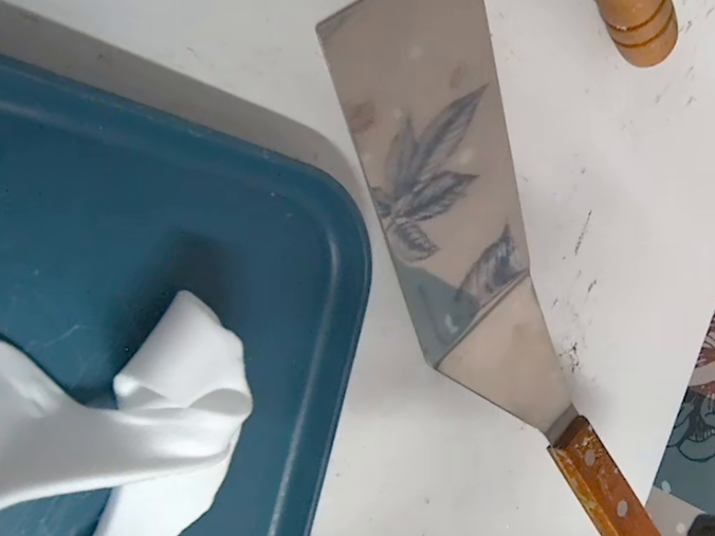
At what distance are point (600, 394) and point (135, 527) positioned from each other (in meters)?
0.285

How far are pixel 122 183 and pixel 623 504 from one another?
247 mm

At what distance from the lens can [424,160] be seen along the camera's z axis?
0.875 feet

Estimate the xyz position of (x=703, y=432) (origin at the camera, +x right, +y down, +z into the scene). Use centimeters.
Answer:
(29.9, 13.2, 55.7)

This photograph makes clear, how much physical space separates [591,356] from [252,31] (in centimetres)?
26.2

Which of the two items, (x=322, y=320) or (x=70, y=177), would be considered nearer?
(x=70, y=177)

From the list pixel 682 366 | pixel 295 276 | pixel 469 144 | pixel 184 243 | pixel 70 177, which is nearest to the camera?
pixel 70 177

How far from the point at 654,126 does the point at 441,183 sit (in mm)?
163

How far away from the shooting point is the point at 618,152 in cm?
35.2

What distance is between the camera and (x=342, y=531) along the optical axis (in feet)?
0.943

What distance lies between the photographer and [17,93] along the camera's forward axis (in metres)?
0.177

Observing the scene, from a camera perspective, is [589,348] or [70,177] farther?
[589,348]

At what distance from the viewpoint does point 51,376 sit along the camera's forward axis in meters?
0.197

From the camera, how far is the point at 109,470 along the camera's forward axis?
18.8 cm

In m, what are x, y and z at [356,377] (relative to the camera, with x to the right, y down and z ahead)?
(0.002, 0.040, 0.272)

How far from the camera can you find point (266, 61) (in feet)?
0.719

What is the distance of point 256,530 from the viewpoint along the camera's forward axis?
252 mm

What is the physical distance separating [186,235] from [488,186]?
13.1 centimetres

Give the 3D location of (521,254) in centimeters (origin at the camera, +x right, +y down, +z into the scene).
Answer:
(7.7, -0.6, 32.1)

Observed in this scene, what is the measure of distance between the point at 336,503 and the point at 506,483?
0.387 ft

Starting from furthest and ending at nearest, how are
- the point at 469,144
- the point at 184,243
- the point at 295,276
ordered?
1. the point at 469,144
2. the point at 295,276
3. the point at 184,243

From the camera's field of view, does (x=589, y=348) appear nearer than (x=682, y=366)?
Yes

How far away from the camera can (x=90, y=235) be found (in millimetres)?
195
